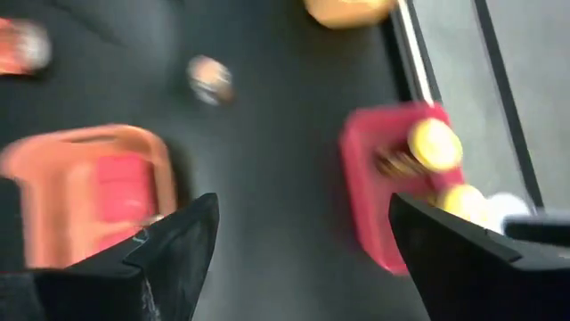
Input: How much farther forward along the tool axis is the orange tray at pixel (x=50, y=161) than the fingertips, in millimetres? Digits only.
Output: 192
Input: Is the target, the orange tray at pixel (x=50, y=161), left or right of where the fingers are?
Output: left
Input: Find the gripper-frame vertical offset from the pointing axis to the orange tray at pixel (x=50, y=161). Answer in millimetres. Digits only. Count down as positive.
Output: 55
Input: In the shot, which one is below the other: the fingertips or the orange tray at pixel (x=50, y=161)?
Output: the fingertips
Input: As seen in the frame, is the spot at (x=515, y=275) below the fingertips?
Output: yes
